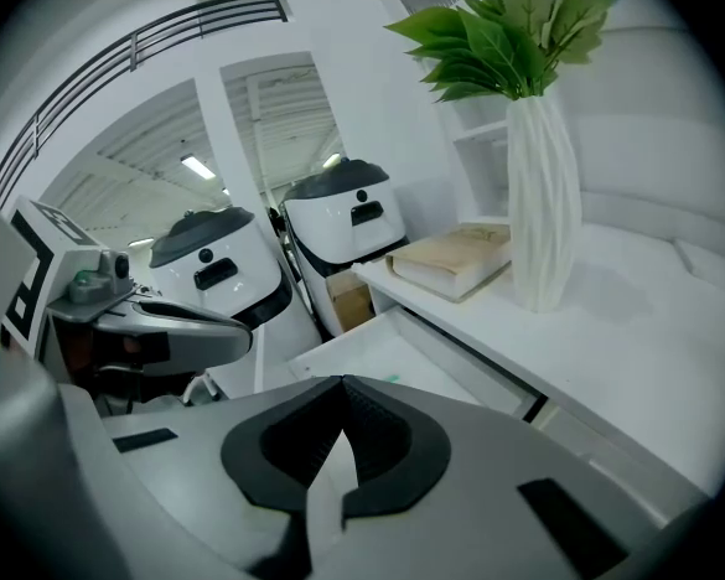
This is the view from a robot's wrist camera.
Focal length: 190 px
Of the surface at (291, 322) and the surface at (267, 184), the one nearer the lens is the surface at (291, 322).
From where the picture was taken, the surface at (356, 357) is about 44.1 cm away.
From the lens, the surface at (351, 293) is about 54.1 cm away.
